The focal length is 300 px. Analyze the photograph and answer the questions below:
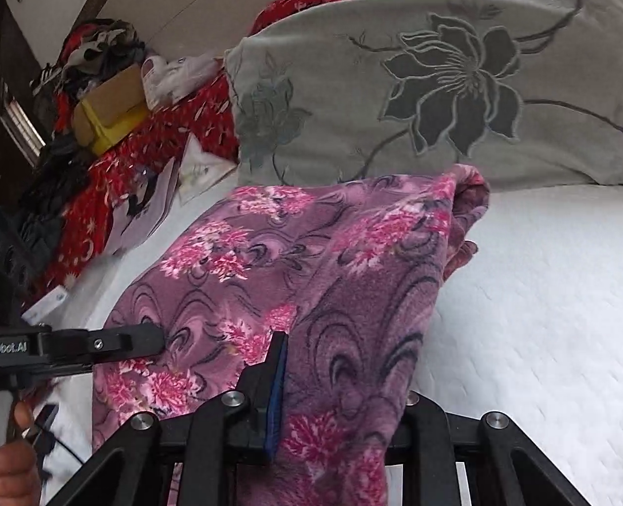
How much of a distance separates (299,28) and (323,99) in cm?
11.6

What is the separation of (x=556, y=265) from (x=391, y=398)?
236 millimetres

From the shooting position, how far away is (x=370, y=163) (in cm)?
34.6

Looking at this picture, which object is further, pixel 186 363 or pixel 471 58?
pixel 471 58

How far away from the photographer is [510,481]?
0.040 m

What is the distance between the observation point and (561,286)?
0.186 meters

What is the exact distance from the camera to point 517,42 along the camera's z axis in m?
0.198

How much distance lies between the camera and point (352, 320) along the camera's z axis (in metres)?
0.089

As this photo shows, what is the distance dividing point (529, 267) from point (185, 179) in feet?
2.381

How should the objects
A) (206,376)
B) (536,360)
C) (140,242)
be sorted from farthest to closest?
1. (140,242)
2. (536,360)
3. (206,376)

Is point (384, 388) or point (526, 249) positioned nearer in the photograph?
point (384, 388)

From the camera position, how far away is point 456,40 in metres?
0.235

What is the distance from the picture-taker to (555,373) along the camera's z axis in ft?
0.496

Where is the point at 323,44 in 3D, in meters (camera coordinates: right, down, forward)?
(0.014, -0.264, 0.318)

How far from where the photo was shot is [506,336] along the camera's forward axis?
0.187 meters

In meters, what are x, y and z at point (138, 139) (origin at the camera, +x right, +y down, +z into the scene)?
(-0.549, -0.363, 0.804)

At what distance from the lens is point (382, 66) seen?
0.292 m

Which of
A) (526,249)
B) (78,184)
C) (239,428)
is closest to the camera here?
(239,428)

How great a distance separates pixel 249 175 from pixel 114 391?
1.193 feet

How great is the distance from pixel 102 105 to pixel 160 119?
26.3cm

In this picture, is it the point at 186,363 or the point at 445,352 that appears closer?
the point at 186,363

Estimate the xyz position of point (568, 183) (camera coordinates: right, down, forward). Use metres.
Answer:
(0.284, -0.079, 0.239)

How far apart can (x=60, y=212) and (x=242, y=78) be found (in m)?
0.721
